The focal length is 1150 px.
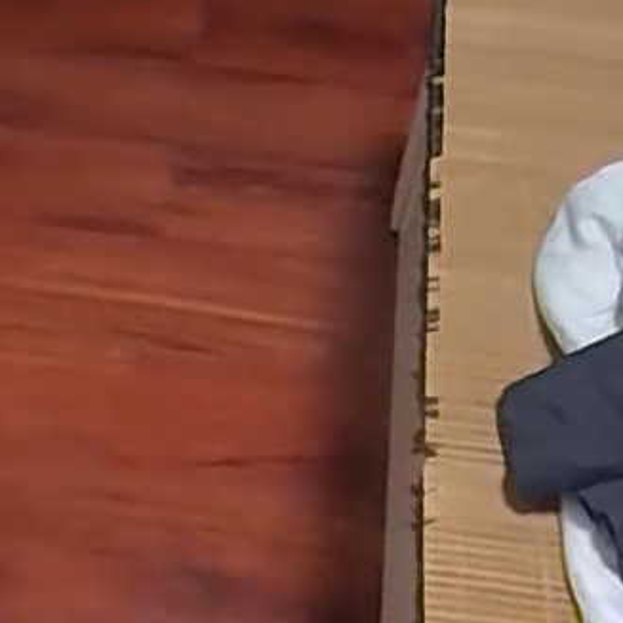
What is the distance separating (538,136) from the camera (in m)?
0.90

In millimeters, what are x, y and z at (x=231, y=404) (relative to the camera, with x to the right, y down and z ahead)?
(-82, 95, 1183)

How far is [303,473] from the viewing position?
1138 mm

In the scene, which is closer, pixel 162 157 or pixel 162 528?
pixel 162 528

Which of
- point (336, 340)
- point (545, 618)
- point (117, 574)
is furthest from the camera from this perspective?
point (336, 340)

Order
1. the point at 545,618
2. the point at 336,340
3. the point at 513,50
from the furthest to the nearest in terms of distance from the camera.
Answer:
the point at 336,340, the point at 513,50, the point at 545,618

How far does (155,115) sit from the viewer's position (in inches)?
57.05

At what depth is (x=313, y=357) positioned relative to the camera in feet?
3.97

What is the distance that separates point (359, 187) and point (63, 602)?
561mm

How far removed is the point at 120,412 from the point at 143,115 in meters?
0.45

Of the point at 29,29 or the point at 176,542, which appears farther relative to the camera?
the point at 29,29

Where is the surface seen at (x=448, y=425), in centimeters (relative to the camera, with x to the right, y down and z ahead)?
(8.5, 7.1, 72.4)

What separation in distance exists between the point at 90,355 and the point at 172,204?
0.23 meters

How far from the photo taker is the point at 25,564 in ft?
3.56

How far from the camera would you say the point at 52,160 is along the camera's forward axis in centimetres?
138.6

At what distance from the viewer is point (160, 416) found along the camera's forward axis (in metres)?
1.18

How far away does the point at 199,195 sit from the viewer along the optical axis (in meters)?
1.34

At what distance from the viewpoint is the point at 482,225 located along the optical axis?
82.3cm

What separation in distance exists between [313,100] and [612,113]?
0.60 meters

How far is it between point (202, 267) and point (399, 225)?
225mm

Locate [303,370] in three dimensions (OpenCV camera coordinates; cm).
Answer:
(-0.8, 6.1, 120.2)

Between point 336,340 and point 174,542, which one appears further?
point 336,340

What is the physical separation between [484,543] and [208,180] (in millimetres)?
744
